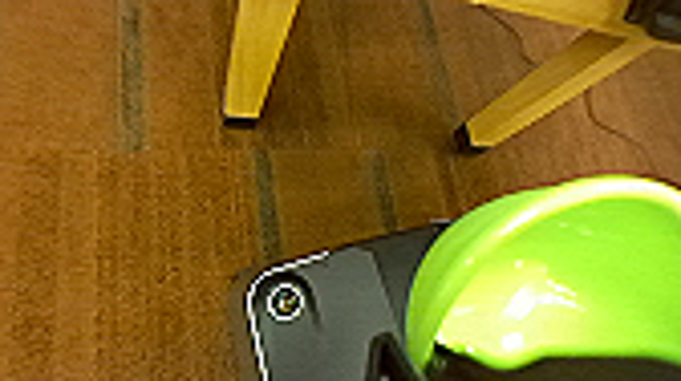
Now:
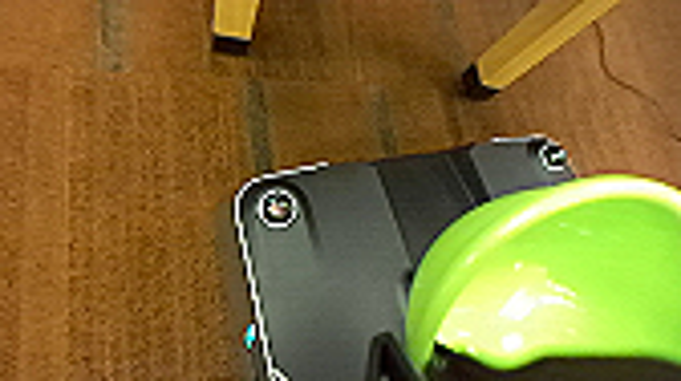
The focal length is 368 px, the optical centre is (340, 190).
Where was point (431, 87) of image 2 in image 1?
[425, 146]
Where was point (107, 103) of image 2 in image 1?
[129, 182]
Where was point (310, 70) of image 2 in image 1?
[312, 138]
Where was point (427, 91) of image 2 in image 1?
[421, 150]
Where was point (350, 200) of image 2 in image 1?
[350, 288]
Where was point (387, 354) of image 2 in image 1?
on the gripper
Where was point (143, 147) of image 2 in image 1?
[162, 222]
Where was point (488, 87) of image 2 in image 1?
[479, 146]
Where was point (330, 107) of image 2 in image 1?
[331, 172]
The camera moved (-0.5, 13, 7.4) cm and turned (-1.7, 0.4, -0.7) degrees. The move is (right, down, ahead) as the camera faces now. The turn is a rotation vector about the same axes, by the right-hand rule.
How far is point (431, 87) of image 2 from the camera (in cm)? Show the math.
Match in image 1: (425, 146)
Lens distortion: small
Corrected for the turn = (425, 146) rotated by (1.7, -0.4, 0.7) degrees = (423, 136)
Disparity in y = 136 − 87 = 49 px
Pixels from centre = 136 − 190 = -54 px
Depth = (focal length × move down − pixels from centre × move ahead) ÷ disparity = (368 × 13 − (-54) × 7.4) ÷ 49 = (4784 − (-399.6)) ÷ 49 = 5183.6 ÷ 49 = 105.8 cm
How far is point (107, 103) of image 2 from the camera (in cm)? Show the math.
Match in image 1: (129, 182)
Lens distortion: small
Corrected for the turn = (129, 182) rotated by (1.7, -0.4, 0.7) degrees = (125, 168)
Disparity in y = 168 − 103 = 65 px
Pixels from centre = 168 − 190 = -22 px
Depth = (focal length × move down − pixels from centre × move ahead) ÷ disparity = (368 × 13 − (-22) × 7.4) ÷ 65 = (4784 − (-162.8)) ÷ 65 = 4946.8 ÷ 65 = 76.1 cm
